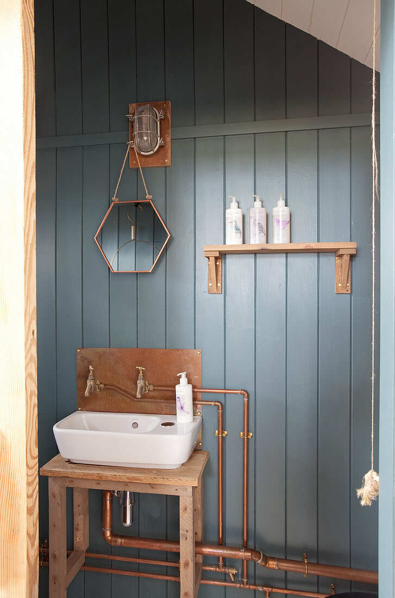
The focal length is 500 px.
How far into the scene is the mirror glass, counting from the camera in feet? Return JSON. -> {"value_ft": 6.2}
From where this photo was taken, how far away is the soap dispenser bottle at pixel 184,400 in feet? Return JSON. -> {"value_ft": 5.8}
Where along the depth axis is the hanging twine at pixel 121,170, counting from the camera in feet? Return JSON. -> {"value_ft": 6.3}
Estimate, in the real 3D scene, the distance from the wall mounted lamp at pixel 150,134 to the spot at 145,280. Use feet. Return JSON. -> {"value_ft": 1.8}
